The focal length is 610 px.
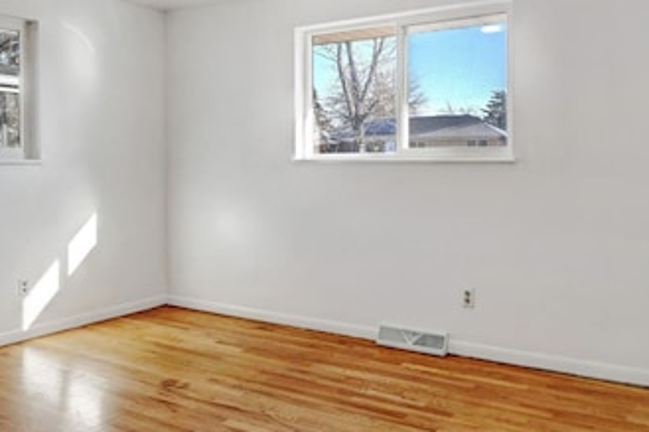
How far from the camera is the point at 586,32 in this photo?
3212 mm

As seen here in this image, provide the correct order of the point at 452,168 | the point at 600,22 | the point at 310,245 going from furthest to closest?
the point at 310,245
the point at 452,168
the point at 600,22

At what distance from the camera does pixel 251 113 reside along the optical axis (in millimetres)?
4672

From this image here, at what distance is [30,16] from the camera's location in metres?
4.22

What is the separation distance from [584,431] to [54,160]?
378 cm

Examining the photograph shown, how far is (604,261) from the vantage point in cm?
328

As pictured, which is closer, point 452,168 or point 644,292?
point 644,292

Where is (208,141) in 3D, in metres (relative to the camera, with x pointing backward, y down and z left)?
(-4.95, -0.62, 0.93)

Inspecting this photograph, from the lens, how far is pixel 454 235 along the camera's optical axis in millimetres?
3779

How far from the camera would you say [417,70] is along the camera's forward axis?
3.96 meters

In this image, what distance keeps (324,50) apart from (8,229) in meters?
2.48

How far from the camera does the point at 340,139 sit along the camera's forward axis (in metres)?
4.37

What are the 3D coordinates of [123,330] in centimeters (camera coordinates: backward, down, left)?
(-457, 81, 144)

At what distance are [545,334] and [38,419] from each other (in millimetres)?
2673

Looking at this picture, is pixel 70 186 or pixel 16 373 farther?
pixel 70 186

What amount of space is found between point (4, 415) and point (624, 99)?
11.5ft

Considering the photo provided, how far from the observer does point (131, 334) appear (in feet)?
14.6

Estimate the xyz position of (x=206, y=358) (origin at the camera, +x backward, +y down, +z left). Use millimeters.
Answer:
(-3889, 865, 721)

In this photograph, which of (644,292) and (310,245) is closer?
(644,292)

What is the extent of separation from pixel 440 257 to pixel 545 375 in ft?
2.98

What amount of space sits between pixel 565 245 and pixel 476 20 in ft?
4.84

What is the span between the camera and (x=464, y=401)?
3.09 metres

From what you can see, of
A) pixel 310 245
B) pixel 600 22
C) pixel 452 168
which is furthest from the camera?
pixel 310 245
